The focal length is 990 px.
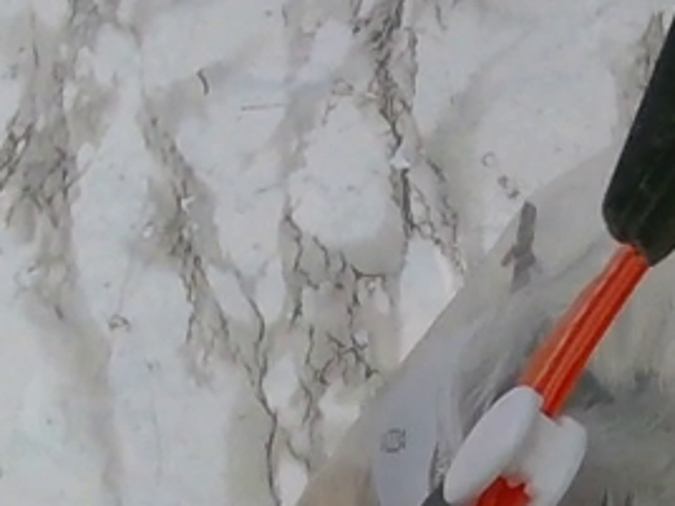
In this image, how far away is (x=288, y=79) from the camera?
45.1 centimetres

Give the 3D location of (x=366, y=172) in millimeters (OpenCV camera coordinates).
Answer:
(13, -33, 427)

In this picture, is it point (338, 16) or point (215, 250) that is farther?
point (338, 16)

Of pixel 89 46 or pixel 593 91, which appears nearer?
pixel 593 91

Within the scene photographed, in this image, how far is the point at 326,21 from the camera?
459mm

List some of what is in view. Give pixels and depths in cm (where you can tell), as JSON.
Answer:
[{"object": "white slider", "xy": [515, 451]}, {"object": "tabletop", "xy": [8, 142], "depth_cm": 46.6}]

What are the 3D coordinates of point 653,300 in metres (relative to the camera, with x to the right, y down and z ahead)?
(0.125, 0.018, 0.381)

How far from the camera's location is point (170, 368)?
1.352 ft

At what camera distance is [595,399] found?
368 millimetres

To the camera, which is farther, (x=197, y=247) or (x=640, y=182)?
(x=197, y=247)

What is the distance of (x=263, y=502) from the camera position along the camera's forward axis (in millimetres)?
384

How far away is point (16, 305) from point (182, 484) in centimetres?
10.6

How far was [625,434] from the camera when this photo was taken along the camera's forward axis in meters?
0.362

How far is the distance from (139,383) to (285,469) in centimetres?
7.0

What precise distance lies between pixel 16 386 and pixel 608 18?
292 mm

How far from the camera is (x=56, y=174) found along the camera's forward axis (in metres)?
0.455

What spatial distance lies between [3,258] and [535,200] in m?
0.223

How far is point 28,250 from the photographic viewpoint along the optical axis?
17.49 inches
